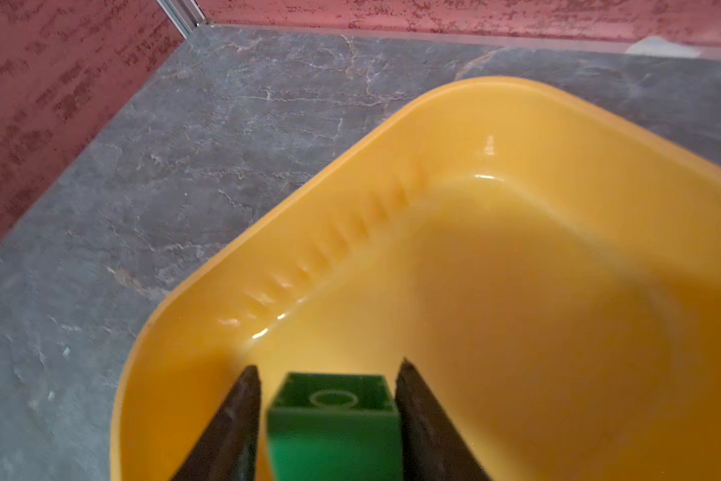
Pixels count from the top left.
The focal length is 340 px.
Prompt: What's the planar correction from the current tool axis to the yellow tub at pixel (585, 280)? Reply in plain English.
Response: It's 12.8 cm right and 2.1 cm down in the gripper's frame.

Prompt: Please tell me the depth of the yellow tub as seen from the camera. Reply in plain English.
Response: 16.3 cm, roughly.

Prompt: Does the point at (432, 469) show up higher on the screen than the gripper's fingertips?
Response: No.

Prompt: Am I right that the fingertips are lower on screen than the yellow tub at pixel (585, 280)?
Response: Yes.

